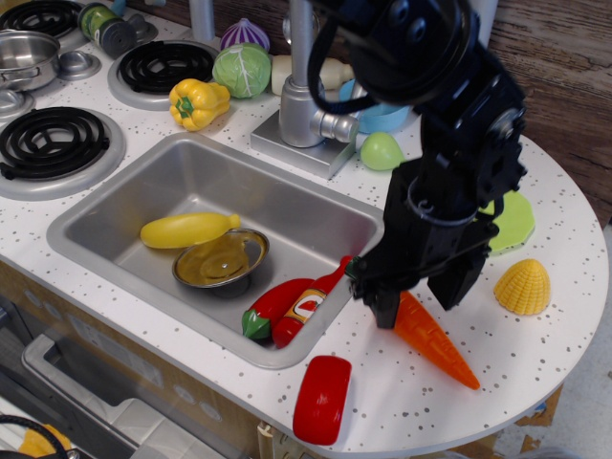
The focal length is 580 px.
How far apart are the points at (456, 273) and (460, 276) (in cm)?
0.4
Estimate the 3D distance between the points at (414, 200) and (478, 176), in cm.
4.8
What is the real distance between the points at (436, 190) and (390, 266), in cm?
6.0
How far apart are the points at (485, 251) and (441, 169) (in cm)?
10.7
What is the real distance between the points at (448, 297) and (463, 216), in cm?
10.2
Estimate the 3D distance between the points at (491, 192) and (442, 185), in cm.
2.6
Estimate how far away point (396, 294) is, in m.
0.361
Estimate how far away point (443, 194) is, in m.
0.313
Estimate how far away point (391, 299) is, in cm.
36.3
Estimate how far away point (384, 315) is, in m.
0.375
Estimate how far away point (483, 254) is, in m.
0.390
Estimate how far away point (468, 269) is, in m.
0.377
